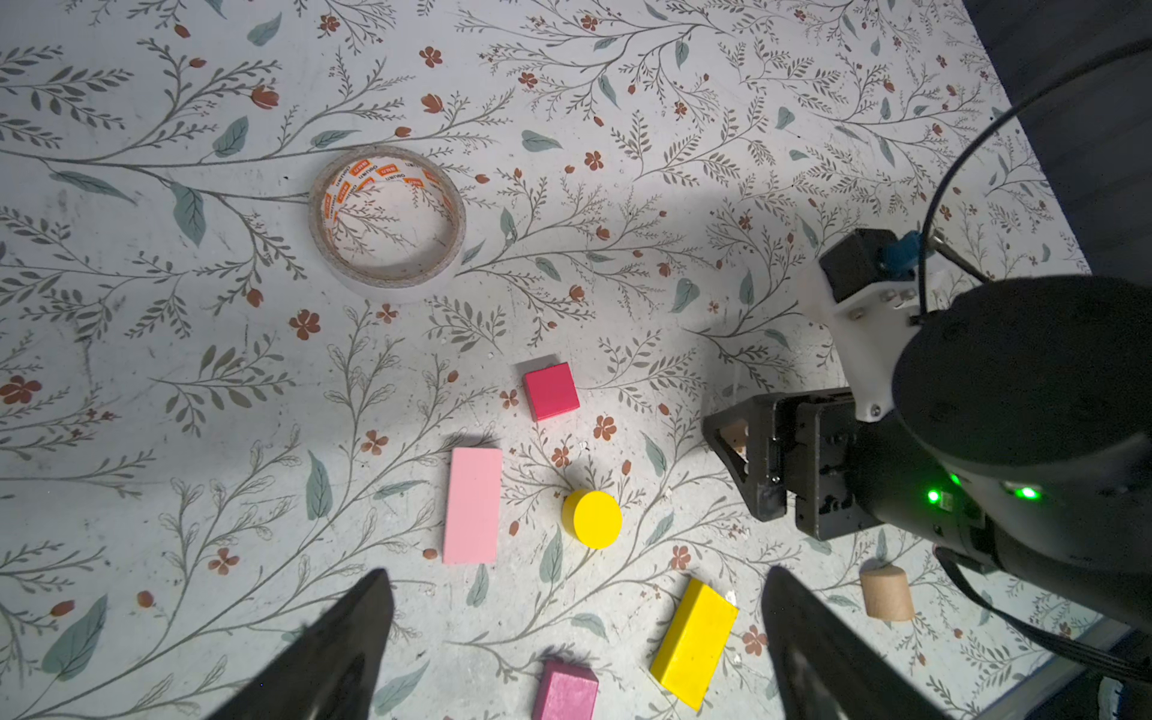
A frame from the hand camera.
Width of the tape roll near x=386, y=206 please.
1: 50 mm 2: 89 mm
2: 89 mm
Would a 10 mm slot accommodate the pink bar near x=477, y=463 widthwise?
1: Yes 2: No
2: No
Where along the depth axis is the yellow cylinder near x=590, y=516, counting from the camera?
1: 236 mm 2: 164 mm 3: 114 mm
1: 236 mm
